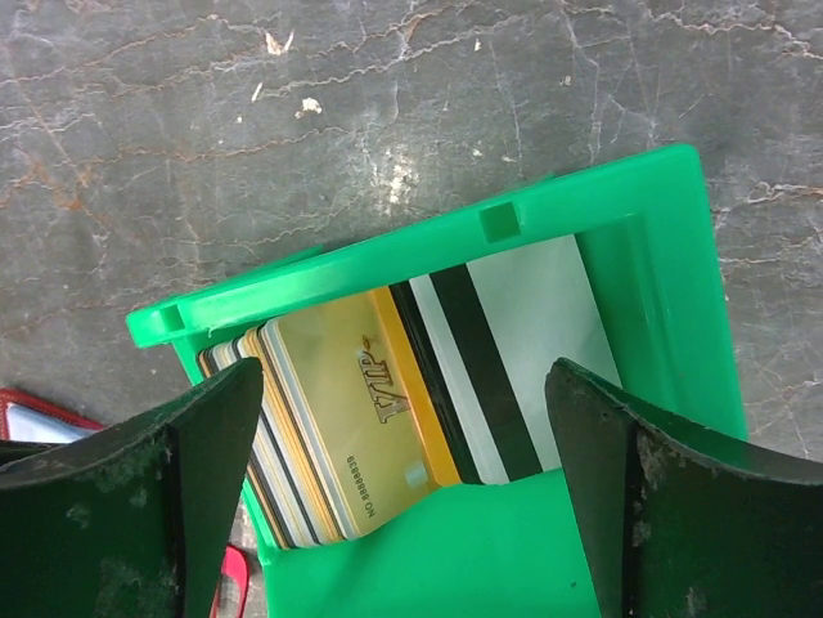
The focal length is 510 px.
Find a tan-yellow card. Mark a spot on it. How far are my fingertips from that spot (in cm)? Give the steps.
Where the fingertips would meet: pixel (402, 370), depth ≈ 14.9 cm
Tan-yellow card: pixel (350, 385), depth ≈ 17.9 cm
Forward = object depth - fingertip depth = 17.9 - 14.9 = 3.0 cm
Right of the fingertips ≈ -1.9 cm
Down from the fingertips ≈ 0.9 cm
Straight-line distance = √(forward² + right² + down²) = √(3.0² + (-1.9)² + 0.9²) = 3.7 cm
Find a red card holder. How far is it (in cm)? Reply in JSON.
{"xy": [44, 411], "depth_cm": 28.8}
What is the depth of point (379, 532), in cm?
18.6
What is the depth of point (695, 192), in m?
0.097
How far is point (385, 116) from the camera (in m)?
0.177
